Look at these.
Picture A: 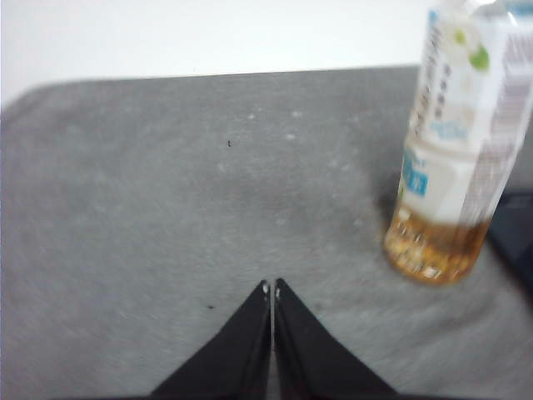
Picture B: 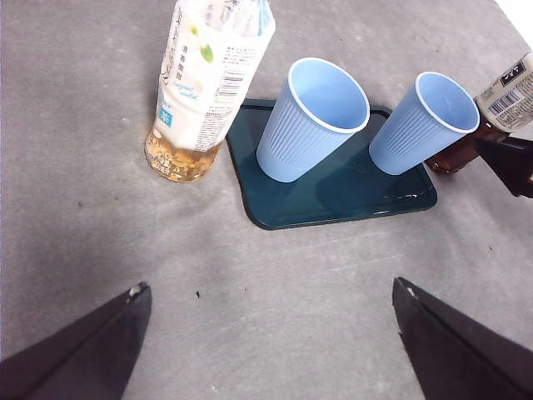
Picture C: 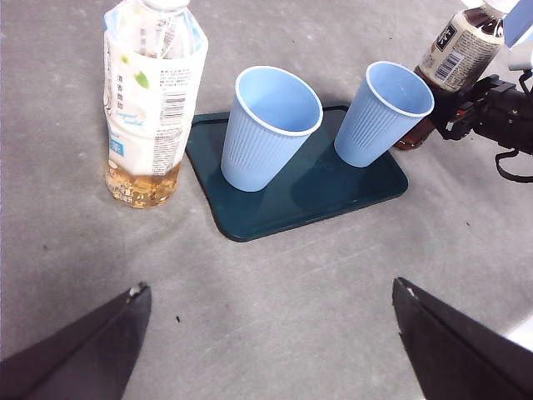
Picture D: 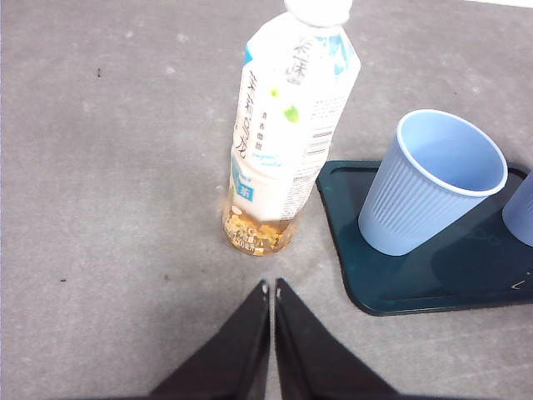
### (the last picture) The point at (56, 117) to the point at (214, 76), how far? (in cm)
17.4 centimetres

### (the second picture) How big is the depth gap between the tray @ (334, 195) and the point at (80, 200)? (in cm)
10.8 centimetres

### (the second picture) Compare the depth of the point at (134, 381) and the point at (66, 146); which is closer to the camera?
the point at (134, 381)

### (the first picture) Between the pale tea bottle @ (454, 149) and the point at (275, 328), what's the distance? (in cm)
15.9 centimetres

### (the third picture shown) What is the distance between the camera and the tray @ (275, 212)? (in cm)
39.8 centimetres

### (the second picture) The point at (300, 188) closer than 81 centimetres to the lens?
yes

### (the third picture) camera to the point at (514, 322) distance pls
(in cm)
43.7 centimetres

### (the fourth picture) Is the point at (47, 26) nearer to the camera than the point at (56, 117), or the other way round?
the point at (56, 117)

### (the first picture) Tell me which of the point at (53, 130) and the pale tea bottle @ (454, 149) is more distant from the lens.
the point at (53, 130)

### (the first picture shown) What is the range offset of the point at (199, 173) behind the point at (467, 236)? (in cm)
14.8 centimetres

